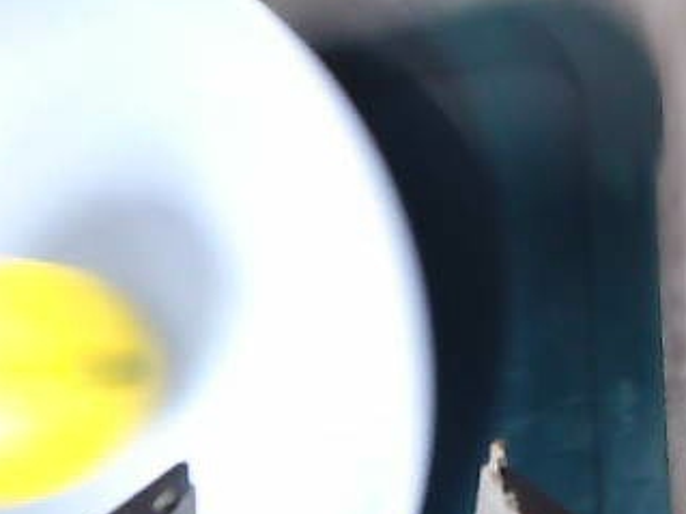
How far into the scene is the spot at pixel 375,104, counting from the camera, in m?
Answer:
I'd estimate 0.214 m.
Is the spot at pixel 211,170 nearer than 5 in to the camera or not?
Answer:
No.
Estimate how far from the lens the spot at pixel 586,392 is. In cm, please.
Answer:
Roughly 18.8 cm.
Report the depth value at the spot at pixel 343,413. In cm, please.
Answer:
I'd estimate 20.9 cm.
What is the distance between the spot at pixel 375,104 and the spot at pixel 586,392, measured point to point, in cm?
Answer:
It's about 7.7 cm.
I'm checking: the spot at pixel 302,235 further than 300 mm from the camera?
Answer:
No.
